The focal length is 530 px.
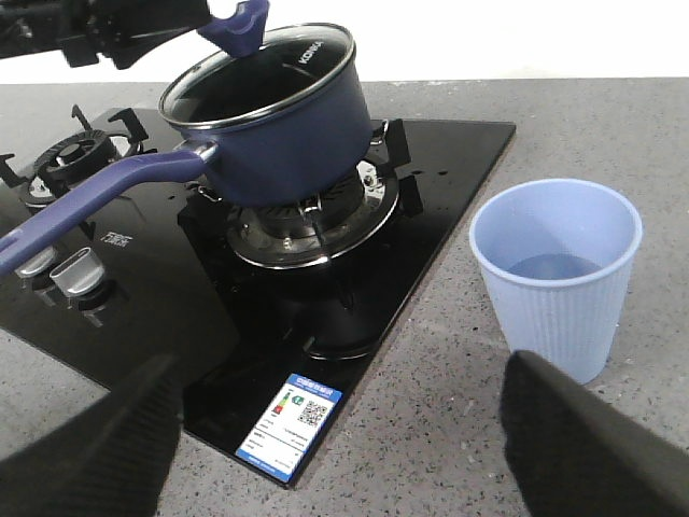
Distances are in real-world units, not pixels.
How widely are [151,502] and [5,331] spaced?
1.727 ft

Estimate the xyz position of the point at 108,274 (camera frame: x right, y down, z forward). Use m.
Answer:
(-0.246, 0.027, 0.543)

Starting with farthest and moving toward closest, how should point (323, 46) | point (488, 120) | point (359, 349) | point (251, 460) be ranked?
point (488, 120) > point (323, 46) > point (359, 349) > point (251, 460)

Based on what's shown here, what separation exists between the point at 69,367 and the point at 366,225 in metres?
0.285

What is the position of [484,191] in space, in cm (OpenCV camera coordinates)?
(12.4, -5.1, 48.0)

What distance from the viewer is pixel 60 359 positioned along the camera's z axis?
0.464 metres

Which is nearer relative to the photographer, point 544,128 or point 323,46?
point 323,46

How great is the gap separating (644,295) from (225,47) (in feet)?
1.139

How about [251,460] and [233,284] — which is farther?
[233,284]

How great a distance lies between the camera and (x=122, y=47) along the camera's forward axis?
35.4cm

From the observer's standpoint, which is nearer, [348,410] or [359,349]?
[348,410]

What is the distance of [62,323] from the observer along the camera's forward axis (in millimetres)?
500

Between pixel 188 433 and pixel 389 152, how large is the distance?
300 millimetres

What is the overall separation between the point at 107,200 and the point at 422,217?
255 millimetres

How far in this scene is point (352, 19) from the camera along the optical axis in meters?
0.670

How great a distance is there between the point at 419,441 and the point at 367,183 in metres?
0.268

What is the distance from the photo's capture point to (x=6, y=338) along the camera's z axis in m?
0.512

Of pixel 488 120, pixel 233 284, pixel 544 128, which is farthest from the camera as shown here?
pixel 488 120

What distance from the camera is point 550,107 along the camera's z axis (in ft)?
1.795

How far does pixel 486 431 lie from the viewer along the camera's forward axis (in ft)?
1.027

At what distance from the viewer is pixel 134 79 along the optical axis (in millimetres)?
1040

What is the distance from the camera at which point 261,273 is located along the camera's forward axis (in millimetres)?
476

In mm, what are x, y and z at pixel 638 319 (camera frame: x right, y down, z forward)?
(186, 46, 341)
